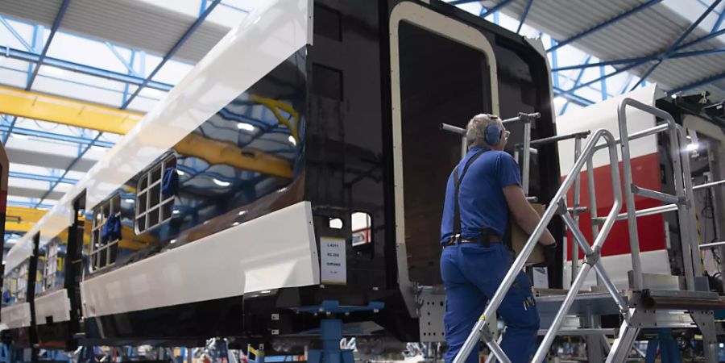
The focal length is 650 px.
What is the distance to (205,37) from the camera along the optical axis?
13.9 meters

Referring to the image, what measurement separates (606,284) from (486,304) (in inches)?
26.1

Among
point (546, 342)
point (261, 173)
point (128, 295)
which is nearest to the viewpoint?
point (546, 342)

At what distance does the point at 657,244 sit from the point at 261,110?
427 centimetres

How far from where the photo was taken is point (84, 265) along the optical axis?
9.05 metres

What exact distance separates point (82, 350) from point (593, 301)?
7862 mm

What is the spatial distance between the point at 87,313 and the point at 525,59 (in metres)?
6.64

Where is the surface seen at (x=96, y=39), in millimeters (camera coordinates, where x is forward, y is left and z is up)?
(13484, 5518, 2947)

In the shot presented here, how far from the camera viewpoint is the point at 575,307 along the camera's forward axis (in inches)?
165

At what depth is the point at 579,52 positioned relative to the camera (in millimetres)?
17062

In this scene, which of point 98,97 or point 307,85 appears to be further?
point 98,97

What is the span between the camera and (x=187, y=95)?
593 cm

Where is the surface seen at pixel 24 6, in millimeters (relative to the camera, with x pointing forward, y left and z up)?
(12023, 6245, 3223)

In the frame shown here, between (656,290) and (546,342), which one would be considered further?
(656,290)

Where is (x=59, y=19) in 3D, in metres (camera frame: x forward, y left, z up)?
(12.47, 5.81, 3.10)

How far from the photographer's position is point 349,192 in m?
4.05

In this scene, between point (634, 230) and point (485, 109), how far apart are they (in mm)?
1715

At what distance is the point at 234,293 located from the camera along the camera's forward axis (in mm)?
4602

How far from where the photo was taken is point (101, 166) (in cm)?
869

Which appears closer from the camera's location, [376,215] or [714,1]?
[376,215]

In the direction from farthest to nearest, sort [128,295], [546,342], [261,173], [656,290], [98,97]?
1. [98,97]
2. [128,295]
3. [261,173]
4. [656,290]
5. [546,342]

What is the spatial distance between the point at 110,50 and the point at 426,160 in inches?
459

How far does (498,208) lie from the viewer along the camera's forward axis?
11.9 ft
